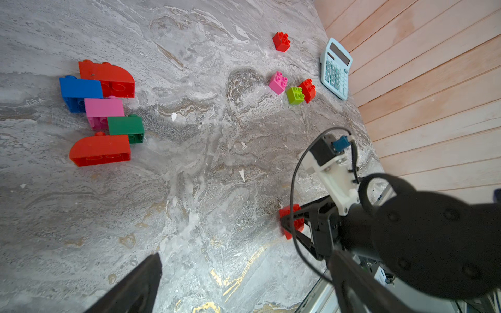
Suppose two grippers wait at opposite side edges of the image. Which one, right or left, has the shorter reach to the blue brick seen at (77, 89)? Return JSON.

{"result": "left"}

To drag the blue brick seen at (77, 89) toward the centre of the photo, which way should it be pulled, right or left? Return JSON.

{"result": "right"}

